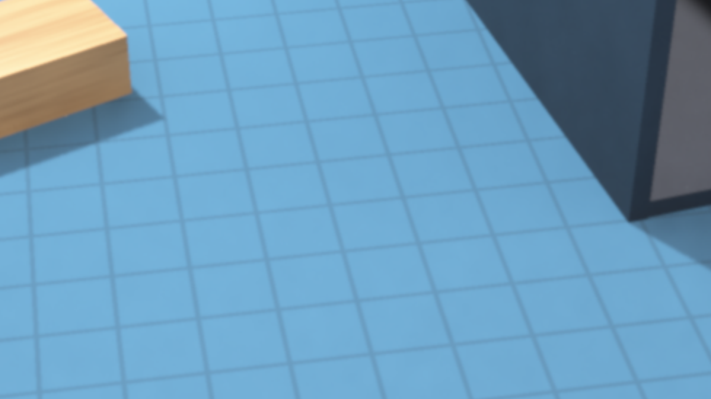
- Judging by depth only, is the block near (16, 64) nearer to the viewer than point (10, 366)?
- no
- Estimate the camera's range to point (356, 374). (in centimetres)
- 47 centimetres
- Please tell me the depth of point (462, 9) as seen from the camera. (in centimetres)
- 62 centimetres
